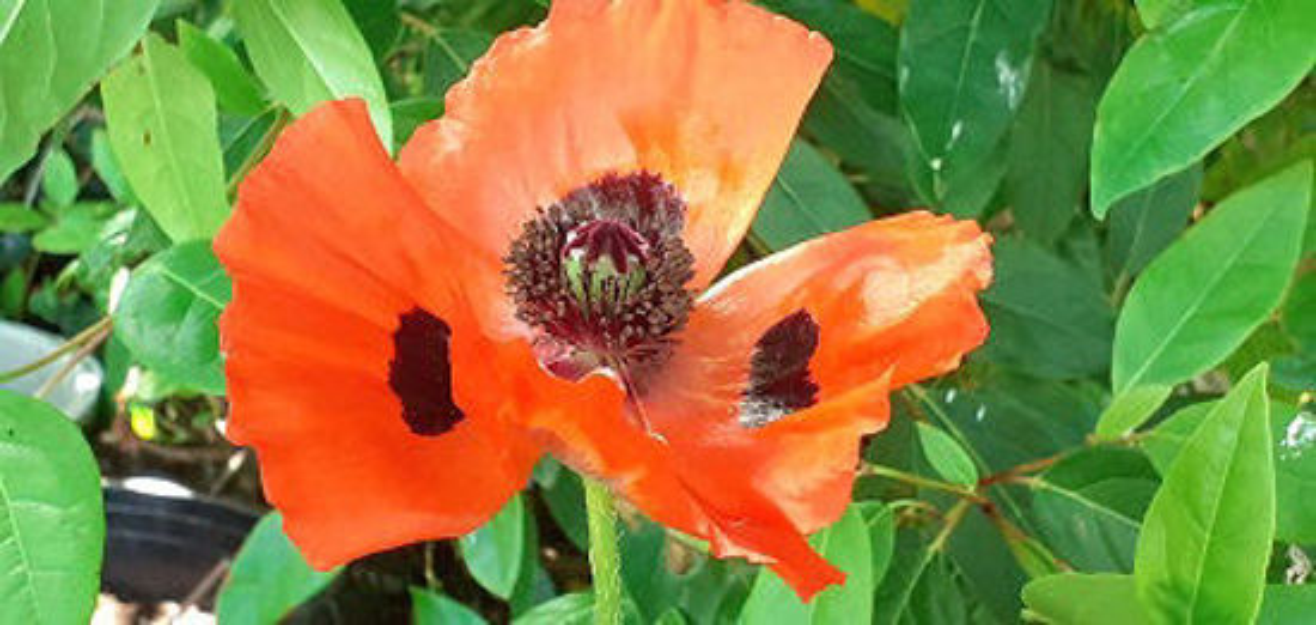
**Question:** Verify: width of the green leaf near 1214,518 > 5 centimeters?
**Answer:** Nope.

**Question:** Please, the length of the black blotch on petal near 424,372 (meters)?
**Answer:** 0.025 meters.

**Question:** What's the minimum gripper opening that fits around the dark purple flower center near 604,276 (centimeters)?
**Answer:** 4.0 centimeters.

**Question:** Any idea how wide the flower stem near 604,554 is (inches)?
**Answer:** 0.2 inches.

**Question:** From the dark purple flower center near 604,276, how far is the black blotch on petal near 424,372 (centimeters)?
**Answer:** 6.4 centimeters.

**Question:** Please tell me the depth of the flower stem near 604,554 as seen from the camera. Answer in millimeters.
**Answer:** 630 millimeters.

